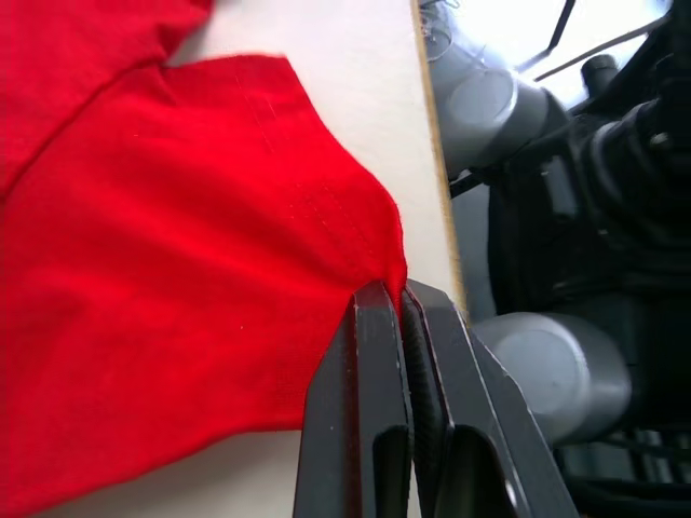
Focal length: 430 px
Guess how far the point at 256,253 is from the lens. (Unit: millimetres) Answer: 122 millimetres.
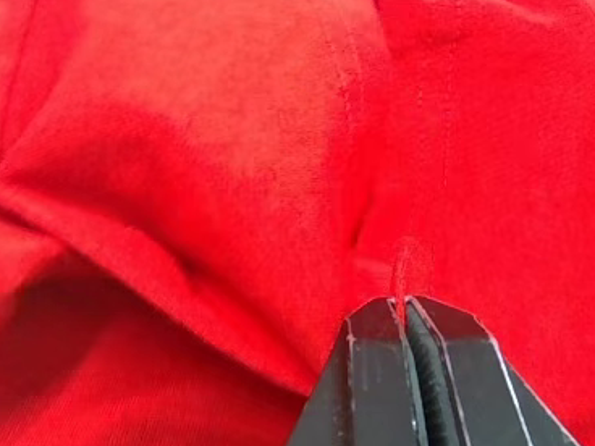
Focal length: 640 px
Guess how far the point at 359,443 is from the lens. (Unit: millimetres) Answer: 60 millimetres.
